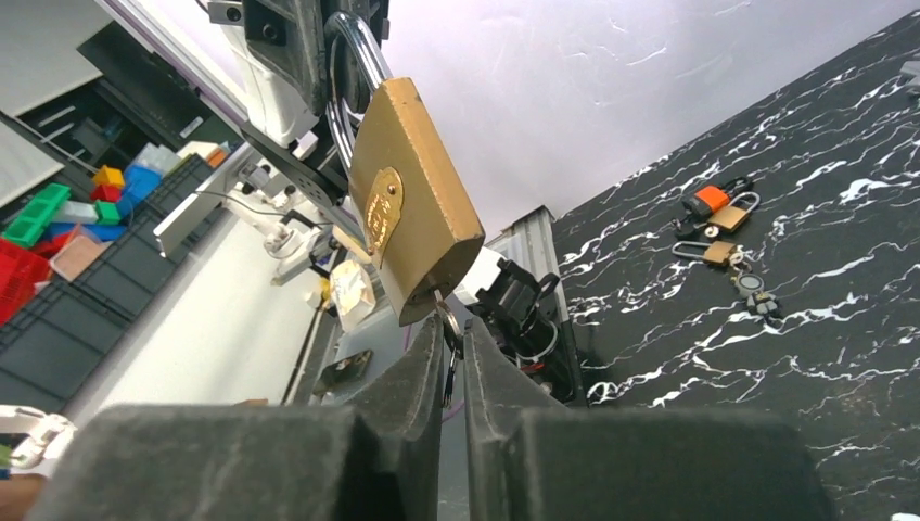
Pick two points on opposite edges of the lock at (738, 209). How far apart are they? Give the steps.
Physical size ≈ 8.5 cm
Opposite edges: (707, 236), (758, 194)
Size in the image = √((758 - 707)² + (236 - 194)²) = 66 px
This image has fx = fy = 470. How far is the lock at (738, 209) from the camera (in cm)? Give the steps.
Depth = focal length · physical size / size in the image = 470 · 8.5 / 66 = 60.5 cm
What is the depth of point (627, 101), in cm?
74.9
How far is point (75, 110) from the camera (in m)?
2.706
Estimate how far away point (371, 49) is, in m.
0.157
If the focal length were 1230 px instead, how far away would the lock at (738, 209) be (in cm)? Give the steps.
Depth = focal length · physical size / size in the image = 1230 · 8.5 / 66 = 158.4 cm
